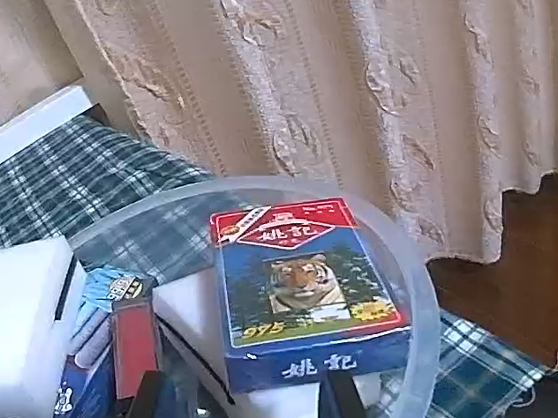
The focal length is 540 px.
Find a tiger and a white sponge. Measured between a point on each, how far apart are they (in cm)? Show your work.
Tiger: at (301, 284), depth: about 18.5 cm
White sponge: at (2, 344), depth: about 20.4 cm
Offset across the image: about 12.1 cm
Depth offset = 20.4 - 18.5 = 1.9 cm
Total distance = sqrt(offset across the image^2 + depth offset^2) = sqrt(12.1^2 + 1.9^2) = 12.2 cm
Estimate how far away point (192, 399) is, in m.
0.22
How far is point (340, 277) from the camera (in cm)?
18.6
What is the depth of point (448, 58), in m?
0.82
